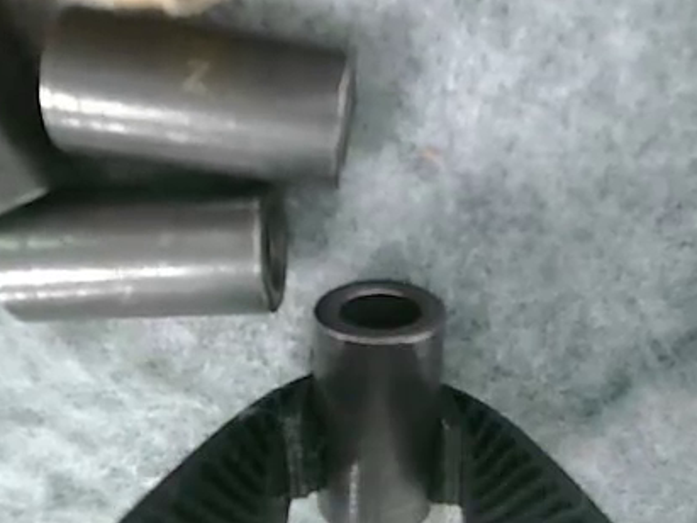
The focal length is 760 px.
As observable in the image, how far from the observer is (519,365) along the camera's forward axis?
11.7 cm

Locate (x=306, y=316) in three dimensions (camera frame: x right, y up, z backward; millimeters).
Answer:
(-6, -8, -117)

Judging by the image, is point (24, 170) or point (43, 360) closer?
point (24, 170)

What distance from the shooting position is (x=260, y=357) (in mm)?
120

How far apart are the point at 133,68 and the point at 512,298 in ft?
0.197

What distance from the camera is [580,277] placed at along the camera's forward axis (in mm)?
110

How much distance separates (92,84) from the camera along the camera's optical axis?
0.298 ft

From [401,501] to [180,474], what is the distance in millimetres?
32

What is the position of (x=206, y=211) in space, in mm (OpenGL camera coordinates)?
(-18, 6, -99)

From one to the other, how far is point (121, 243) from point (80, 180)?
0.66 inches

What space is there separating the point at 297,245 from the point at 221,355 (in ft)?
0.073

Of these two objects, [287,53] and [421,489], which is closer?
[287,53]

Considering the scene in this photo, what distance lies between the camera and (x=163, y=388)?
12.3cm

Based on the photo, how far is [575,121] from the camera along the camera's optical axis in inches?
4.05

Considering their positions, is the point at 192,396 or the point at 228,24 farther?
the point at 192,396

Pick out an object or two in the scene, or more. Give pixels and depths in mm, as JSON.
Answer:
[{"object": "dark metal sleeve", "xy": [379, 384], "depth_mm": 101}]

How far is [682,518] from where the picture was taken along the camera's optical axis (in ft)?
0.403

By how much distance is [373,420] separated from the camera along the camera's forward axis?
103 millimetres
